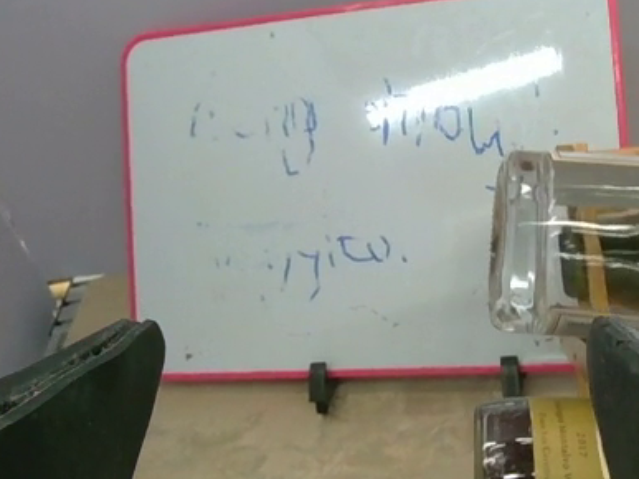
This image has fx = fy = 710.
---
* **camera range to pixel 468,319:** 0.539 meters.
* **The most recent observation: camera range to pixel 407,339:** 0.555 meters.
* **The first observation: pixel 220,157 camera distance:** 0.607 meters.
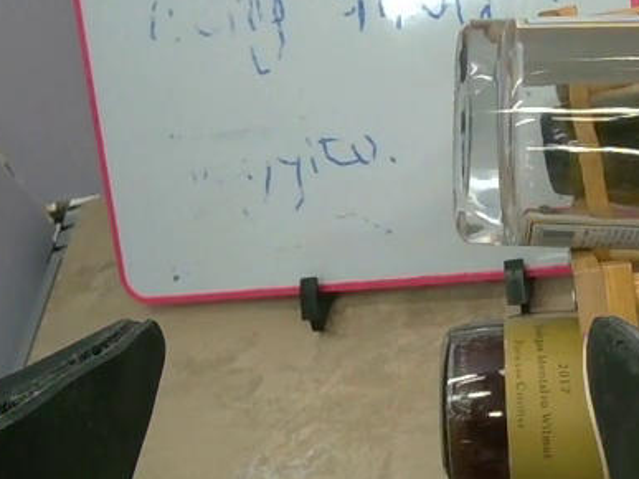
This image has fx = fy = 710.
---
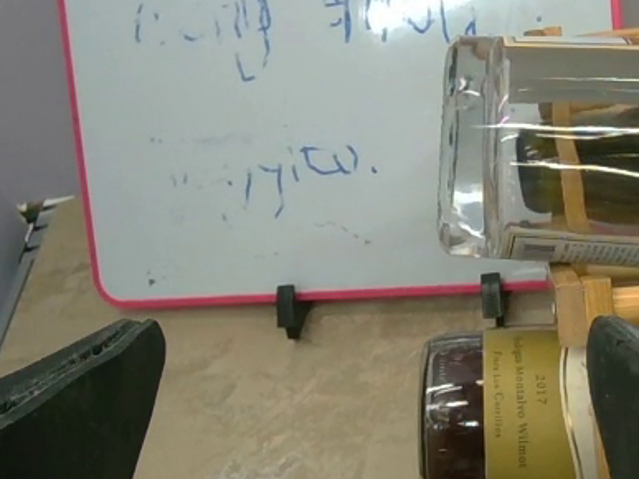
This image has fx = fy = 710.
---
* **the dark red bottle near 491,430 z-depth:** 0.249 meters.
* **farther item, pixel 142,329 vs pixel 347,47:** Pixel 347,47.
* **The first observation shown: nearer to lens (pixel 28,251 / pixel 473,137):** Pixel 473,137.
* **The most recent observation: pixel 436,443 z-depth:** 0.259 meters.
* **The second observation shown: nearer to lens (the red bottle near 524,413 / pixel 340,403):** The red bottle near 524,413.
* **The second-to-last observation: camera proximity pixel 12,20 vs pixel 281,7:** Pixel 281,7.
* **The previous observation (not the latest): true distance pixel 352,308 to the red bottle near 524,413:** 0.305 meters.
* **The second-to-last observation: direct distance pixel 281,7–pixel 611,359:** 0.433 meters.
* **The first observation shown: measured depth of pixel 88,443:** 0.120 meters.
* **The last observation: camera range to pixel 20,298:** 0.669 meters.
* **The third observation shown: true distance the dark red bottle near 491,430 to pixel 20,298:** 0.531 meters.
